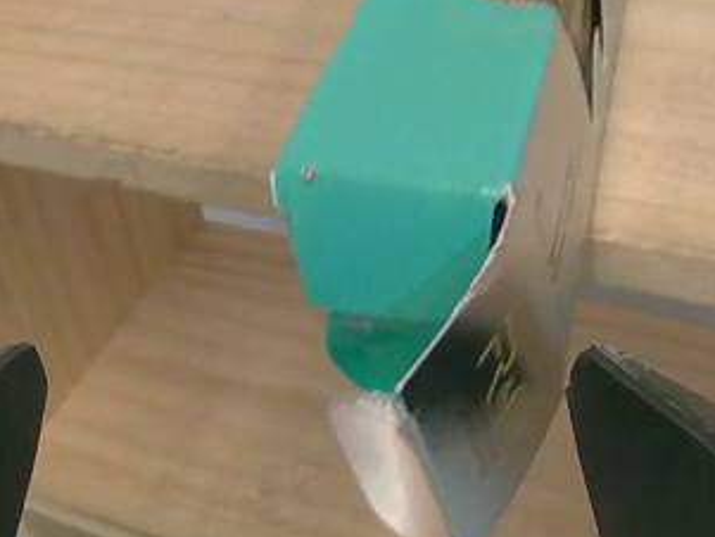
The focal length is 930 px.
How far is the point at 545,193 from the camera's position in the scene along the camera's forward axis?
0.544ft

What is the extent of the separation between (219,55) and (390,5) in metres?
0.093

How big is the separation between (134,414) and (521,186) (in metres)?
0.334

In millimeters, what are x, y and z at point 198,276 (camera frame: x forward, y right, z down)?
(513, -88, 5)

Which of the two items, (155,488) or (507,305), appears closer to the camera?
(507,305)

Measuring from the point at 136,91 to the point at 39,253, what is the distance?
172mm

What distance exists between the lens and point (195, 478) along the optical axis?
415 mm

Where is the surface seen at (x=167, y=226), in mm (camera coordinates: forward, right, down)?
(508, -105, -23)

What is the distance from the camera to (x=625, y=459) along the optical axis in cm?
12.8

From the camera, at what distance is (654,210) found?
0.204 metres

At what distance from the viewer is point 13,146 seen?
254mm

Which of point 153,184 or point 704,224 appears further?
point 153,184

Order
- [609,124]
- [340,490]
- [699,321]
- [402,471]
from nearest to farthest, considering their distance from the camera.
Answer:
[402,471] < [609,124] < [340,490] < [699,321]

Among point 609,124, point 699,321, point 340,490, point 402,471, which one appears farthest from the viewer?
point 699,321

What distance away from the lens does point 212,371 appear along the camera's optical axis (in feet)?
1.513

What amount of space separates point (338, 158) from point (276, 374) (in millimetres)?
315

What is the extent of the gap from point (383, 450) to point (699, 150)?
11.7cm

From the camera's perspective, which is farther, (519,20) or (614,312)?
(614,312)

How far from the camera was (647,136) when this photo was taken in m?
0.224

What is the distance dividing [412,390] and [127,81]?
0.158m

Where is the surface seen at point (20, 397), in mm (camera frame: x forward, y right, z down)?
(138, -51, 20)

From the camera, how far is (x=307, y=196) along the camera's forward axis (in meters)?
0.156

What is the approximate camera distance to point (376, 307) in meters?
0.164
